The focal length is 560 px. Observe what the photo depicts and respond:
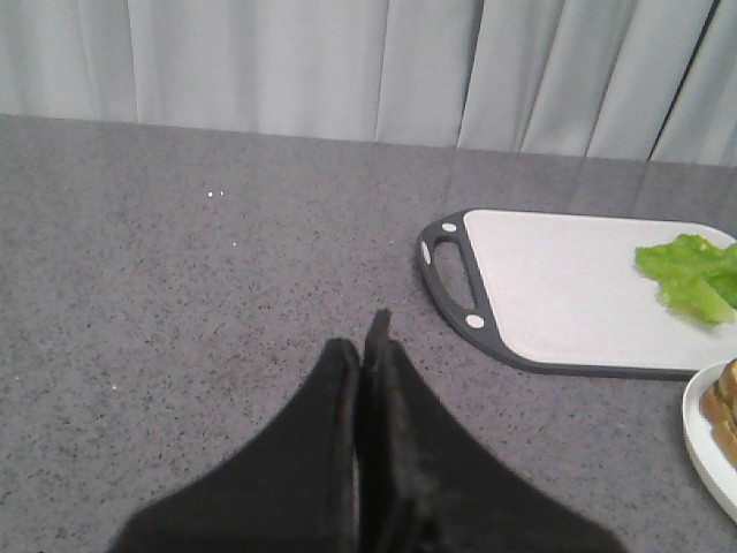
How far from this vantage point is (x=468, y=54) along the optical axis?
28.51 inches

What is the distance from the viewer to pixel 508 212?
2.072 ft

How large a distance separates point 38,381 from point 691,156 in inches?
33.43

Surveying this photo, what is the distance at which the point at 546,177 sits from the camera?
73.4 cm

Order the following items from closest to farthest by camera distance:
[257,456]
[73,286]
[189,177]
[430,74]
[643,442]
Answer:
[257,456]
[643,442]
[73,286]
[189,177]
[430,74]

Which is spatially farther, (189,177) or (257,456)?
(189,177)

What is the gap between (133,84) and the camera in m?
0.726

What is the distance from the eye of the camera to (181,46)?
0.701 m

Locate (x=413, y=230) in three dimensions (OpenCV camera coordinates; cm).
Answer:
(4.7, -2.1, 59.3)

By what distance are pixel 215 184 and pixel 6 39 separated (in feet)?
1.068

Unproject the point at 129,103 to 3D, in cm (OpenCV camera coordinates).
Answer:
(-31.2, -19.2, 74.0)

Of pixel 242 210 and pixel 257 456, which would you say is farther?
pixel 242 210

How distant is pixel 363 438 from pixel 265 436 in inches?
1.44

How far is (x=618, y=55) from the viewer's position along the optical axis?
741 millimetres

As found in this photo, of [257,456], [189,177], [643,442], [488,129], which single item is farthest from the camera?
[488,129]

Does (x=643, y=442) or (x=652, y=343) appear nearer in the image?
(x=643, y=442)

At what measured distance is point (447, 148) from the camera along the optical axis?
0.789 metres

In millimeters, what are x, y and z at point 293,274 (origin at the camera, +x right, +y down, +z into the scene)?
(-69, 22, 510)

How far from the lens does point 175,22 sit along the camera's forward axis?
0.684 metres

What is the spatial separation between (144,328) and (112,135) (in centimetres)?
38.2

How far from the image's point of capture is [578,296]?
512 mm

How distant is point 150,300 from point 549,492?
331 mm

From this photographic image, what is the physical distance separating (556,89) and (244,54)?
41.0 centimetres
